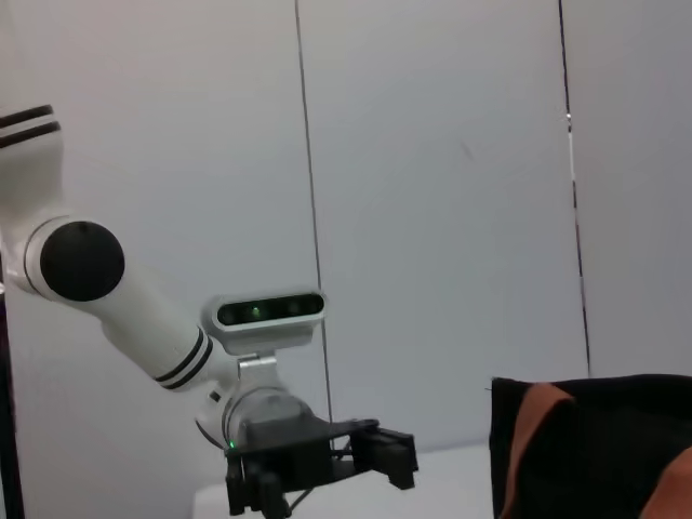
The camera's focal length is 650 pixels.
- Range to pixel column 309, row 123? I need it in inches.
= 35.9
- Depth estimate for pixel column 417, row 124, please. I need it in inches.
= 37.1
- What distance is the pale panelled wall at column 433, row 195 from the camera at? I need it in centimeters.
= 94.7
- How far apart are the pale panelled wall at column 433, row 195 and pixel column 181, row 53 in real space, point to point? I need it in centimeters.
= 39.5
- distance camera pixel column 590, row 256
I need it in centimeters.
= 97.1
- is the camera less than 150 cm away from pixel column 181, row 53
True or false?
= true
